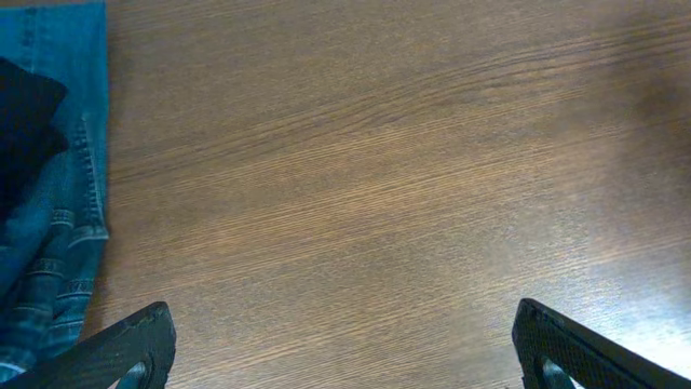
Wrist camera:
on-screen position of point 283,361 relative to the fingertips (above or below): Below.
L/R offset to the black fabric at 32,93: 0.25 metres left.
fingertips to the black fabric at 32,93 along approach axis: 0.21 metres.
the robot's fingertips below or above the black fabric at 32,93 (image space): Below.
